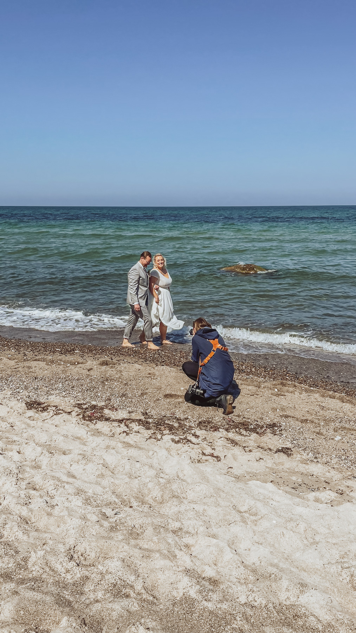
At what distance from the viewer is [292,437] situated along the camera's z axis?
499 centimetres

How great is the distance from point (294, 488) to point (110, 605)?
2.11 m

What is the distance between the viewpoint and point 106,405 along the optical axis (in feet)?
18.7

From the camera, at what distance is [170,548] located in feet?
10.1

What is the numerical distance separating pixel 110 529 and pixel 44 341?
617cm

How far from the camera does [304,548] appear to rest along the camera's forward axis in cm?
316

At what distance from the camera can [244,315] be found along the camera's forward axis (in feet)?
35.4

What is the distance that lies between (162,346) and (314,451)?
14.7 ft

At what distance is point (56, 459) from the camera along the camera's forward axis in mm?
4176

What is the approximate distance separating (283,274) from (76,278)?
8.30m

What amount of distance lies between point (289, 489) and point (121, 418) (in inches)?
91.3

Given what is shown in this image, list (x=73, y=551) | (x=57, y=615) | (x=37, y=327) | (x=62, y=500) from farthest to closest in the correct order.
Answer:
(x=37, y=327), (x=62, y=500), (x=73, y=551), (x=57, y=615)

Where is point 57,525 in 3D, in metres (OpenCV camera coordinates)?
(-0.99, 1.70, 3.28)

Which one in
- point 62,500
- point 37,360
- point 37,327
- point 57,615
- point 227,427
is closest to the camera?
point 57,615

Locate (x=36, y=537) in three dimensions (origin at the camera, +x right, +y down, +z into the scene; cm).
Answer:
(-111, 173, 314)

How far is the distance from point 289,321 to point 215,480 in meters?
6.91

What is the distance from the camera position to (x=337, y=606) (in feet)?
8.77

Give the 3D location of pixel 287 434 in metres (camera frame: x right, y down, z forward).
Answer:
(1.38, 1.49, 5.05)

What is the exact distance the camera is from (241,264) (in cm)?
1752

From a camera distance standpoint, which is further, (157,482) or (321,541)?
(157,482)

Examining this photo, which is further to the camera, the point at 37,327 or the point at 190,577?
the point at 37,327

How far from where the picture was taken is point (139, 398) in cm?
597

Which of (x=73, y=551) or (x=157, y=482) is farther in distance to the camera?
(x=157, y=482)
